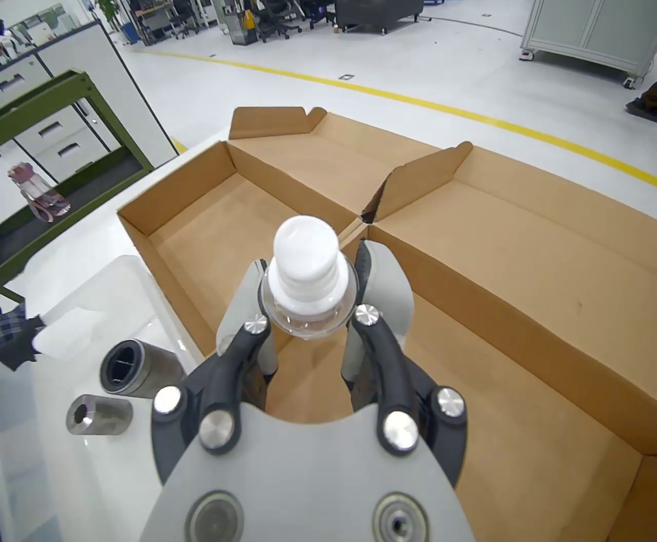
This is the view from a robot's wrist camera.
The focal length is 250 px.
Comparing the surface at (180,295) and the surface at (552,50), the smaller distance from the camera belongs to the surface at (180,295).
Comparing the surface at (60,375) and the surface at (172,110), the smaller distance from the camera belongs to the surface at (60,375).
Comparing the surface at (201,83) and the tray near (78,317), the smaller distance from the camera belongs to the tray near (78,317).
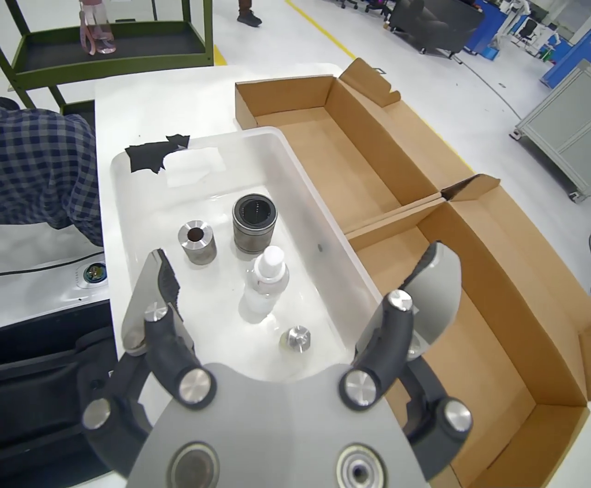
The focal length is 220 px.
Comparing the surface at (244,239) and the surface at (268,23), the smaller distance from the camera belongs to the surface at (244,239).
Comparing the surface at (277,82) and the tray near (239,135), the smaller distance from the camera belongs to the tray near (239,135).
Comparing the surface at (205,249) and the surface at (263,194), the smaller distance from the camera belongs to the surface at (205,249).
